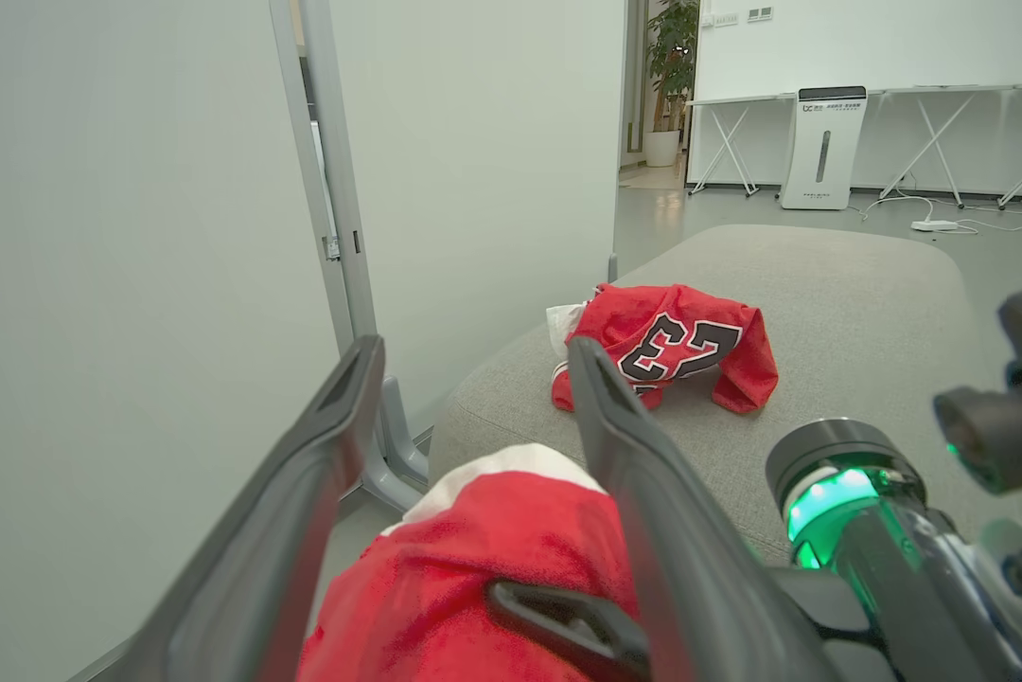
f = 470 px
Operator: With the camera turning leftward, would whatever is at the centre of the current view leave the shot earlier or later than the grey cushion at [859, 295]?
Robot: later
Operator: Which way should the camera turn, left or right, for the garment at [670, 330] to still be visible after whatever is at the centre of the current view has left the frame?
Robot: right
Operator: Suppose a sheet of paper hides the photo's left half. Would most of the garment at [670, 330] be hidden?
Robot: no
